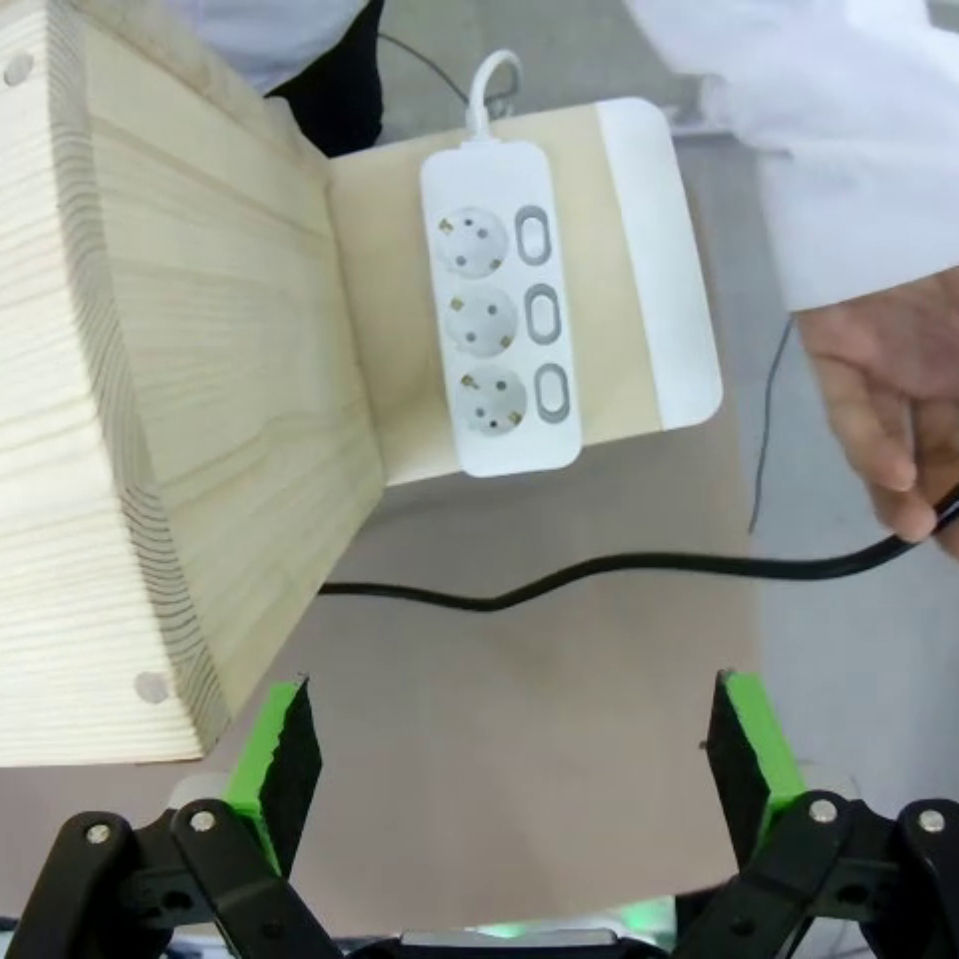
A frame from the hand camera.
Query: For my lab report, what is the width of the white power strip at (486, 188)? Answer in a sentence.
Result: To fit around the white power strip at (486, 188), the fingers should spread 6.8 cm.
